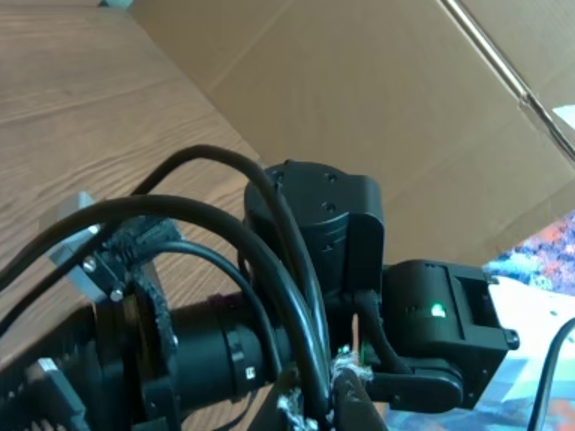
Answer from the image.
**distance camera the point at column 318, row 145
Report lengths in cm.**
From the lens, the point at column 318, row 145 is about 91.3 cm away.

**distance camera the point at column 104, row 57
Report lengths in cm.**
From the lens, the point at column 104, row 57 is about 79.4 cm away.

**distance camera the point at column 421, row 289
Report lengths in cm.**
From the lens, the point at column 421, row 289 is about 27.9 cm away.

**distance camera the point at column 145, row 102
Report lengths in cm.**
From the lens, the point at column 145, row 102 is about 79.9 cm away.

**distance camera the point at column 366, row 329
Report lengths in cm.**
From the lens, the point at column 366, row 329 is about 25.5 cm away.

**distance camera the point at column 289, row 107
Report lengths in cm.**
From the lens, the point at column 289, row 107 is about 90.4 cm away.

